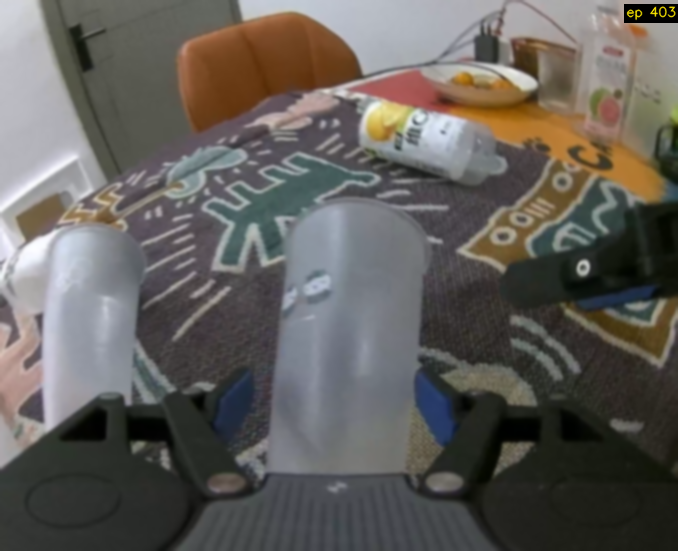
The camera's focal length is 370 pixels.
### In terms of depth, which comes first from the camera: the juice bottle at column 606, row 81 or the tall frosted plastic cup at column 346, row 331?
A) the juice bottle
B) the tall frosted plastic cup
B

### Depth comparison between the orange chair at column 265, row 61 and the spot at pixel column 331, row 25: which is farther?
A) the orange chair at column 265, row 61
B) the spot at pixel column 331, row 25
B

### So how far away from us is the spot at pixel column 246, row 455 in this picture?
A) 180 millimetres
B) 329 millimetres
A

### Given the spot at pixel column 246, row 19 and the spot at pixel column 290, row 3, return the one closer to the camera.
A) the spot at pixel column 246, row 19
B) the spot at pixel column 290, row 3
B

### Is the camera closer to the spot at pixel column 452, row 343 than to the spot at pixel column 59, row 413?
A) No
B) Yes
A

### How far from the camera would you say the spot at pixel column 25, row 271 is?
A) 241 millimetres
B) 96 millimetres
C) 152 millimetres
A

